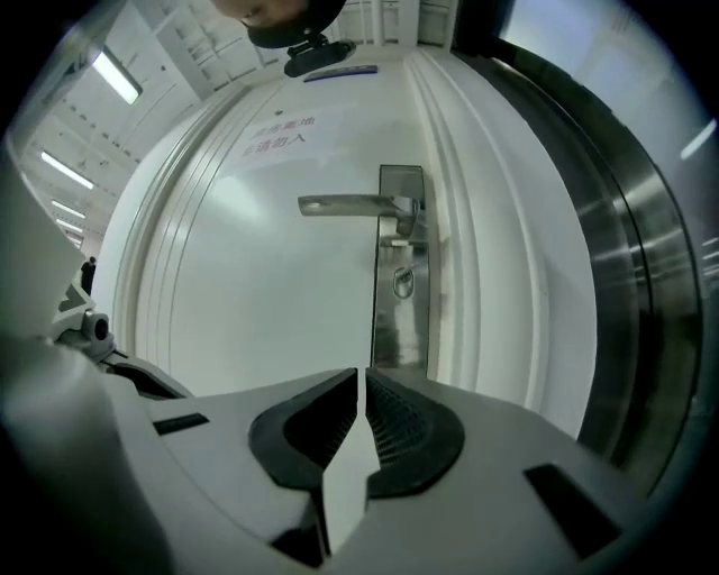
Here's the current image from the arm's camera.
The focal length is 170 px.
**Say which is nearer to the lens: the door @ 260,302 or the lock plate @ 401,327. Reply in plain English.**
It's the lock plate.

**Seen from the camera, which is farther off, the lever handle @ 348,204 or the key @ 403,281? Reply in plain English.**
The key is deeper.

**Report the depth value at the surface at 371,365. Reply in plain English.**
Approximately 195 millimetres.

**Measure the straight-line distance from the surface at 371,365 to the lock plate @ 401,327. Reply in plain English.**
Approximately 60 millimetres.

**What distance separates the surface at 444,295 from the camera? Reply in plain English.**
Roughly 190 millimetres from the viewpoint.

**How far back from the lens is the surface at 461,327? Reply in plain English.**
It's 165 millimetres away.

